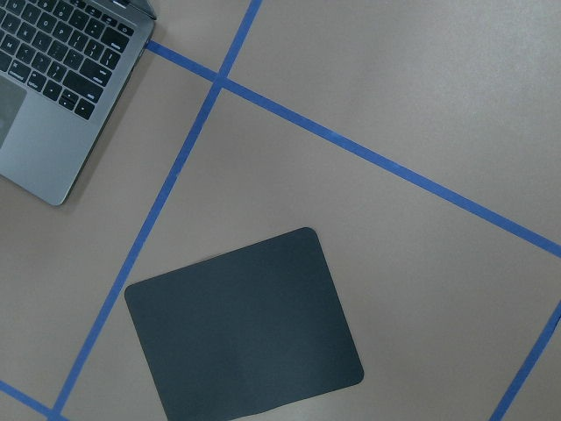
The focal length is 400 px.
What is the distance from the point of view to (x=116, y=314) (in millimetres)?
421

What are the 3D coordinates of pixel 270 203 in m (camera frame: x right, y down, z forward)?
(-0.010, -0.005, 0.401)

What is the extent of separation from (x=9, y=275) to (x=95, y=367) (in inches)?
5.27

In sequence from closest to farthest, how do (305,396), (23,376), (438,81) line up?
1. (438,81)
2. (305,396)
3. (23,376)

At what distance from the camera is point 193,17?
15.72 inches

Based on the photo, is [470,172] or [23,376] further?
[23,376]

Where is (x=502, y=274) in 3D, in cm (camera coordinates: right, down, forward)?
(21.2, 6.3, 38.5)

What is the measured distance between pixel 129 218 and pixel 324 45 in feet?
0.855

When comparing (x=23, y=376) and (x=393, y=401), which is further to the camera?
(x=23, y=376)

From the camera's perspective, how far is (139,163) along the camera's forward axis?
0.411m

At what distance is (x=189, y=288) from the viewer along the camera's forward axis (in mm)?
413

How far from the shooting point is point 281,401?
0.410m

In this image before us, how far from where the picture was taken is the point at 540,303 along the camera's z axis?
38.4 centimetres

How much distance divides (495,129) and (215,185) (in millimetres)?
274

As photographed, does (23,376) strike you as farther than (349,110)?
Yes

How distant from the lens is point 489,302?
388mm

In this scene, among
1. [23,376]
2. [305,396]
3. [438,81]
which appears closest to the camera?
[438,81]

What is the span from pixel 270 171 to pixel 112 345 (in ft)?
0.806

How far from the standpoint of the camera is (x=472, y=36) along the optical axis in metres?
0.377

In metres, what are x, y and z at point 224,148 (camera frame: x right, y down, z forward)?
(-0.056, -0.060, 0.403)

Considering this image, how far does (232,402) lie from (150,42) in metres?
0.374

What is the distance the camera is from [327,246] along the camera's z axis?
39.9 cm

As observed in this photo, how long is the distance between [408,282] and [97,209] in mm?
322
